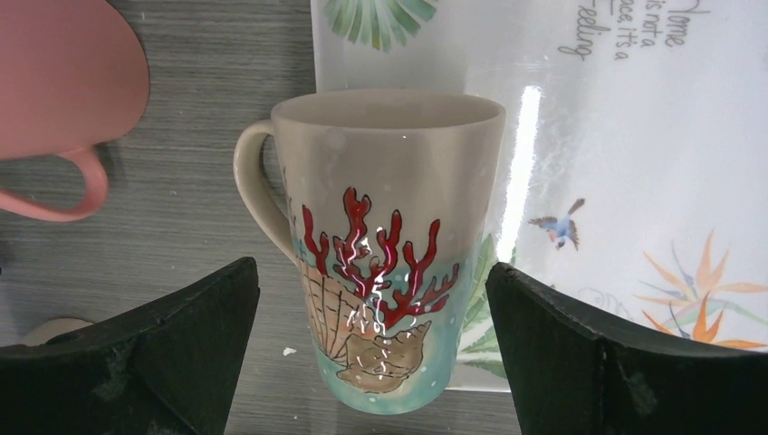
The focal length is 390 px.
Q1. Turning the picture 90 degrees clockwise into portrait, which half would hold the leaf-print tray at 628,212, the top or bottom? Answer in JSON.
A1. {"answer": "bottom"}

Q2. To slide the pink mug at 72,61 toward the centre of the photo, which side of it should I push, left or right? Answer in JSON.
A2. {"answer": "left"}

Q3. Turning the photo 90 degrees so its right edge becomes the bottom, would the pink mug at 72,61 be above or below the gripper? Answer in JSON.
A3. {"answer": "above"}

